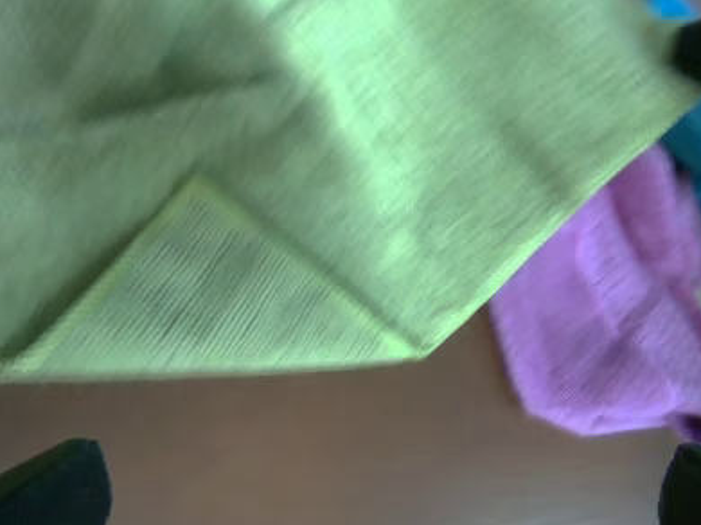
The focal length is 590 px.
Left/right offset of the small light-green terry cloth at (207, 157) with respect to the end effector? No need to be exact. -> 0.06 metres left
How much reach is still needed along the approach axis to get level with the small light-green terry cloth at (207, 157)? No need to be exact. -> 0.12 metres
